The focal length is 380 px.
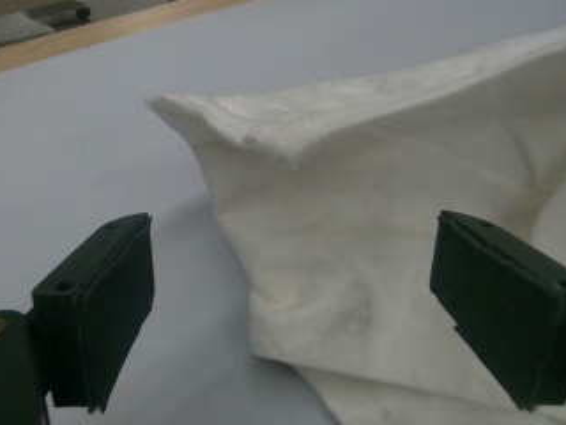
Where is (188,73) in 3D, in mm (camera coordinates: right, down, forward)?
(-62, -90, 243)

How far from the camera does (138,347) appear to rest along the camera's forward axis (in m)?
0.123

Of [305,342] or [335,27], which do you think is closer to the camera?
[305,342]

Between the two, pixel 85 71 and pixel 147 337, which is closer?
pixel 147 337

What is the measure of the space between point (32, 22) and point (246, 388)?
5.905ft

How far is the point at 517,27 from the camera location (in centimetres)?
30.0

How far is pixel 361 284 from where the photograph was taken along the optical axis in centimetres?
13.0

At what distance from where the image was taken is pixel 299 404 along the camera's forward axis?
0.115m

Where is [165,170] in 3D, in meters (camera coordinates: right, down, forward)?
(-0.057, -0.020, 0.181)

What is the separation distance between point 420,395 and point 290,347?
0.131 feet

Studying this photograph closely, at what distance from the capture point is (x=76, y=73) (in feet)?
0.788

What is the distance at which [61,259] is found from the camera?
14.5cm

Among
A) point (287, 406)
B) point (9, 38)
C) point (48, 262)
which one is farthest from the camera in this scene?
point (9, 38)

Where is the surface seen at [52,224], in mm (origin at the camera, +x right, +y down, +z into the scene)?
(-99, 5, 156)

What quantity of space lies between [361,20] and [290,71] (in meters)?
0.100

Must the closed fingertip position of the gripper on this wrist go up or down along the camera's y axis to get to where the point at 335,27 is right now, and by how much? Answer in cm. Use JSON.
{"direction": "up", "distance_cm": 14.7}

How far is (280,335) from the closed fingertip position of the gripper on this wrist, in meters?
0.033

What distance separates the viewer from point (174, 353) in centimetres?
12.3

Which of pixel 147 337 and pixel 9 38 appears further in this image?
pixel 9 38

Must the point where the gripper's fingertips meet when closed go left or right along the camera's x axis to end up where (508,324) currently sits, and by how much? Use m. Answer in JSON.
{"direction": "right", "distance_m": 0.041}

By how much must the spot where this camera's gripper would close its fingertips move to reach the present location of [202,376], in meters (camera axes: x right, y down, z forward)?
(-0.027, 0.045, 0.005)

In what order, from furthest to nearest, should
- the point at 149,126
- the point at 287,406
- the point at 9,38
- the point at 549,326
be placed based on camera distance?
the point at 9,38 > the point at 149,126 > the point at 287,406 > the point at 549,326

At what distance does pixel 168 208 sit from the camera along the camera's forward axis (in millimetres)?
164

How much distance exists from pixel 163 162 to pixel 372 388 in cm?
13.4

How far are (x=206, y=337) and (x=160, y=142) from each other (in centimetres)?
11.1

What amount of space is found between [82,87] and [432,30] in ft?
0.825

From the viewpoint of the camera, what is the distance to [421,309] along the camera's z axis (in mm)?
126
